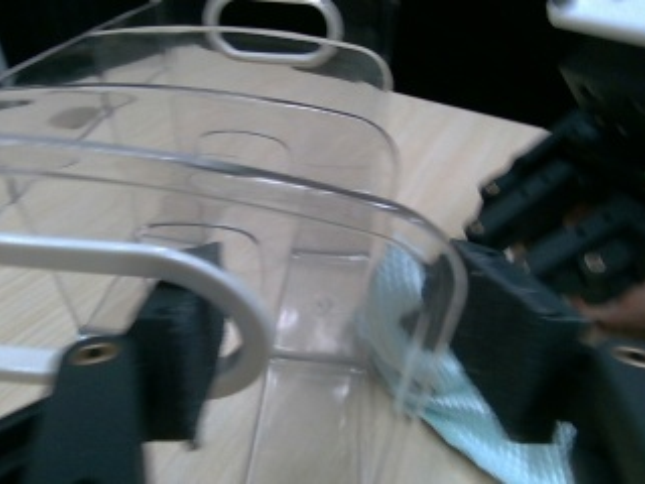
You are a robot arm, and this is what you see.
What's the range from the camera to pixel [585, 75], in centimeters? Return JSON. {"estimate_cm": 14.9}
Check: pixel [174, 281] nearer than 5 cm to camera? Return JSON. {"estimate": false}
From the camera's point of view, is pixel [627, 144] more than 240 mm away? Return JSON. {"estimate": false}
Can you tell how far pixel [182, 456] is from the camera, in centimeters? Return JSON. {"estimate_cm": 17.5}
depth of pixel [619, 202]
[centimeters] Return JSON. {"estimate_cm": 15.7}
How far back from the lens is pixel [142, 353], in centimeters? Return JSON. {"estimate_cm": 6.9}
